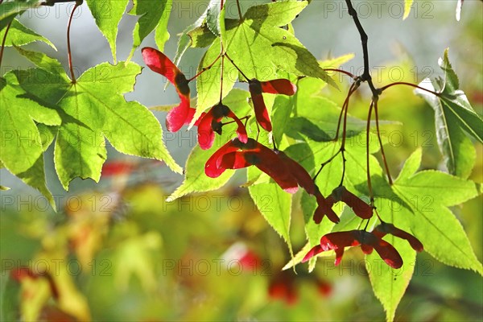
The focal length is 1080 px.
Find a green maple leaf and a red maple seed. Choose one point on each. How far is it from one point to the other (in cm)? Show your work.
Green maple leaf: pixel (94, 117), depth ≈ 38.0 cm
Red maple seed: pixel (356, 241), depth ≈ 36.6 cm
Offset across the image ≈ 10.0 cm
Depth offset = 38.0 − 36.6 = 1.4 cm
Straight-line distance = √(offset across the image² + depth offset²) = √(10.0² + 1.4²) = 10.1 cm
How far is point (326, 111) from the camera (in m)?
0.407
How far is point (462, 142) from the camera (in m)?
0.414
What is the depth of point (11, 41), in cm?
37.7
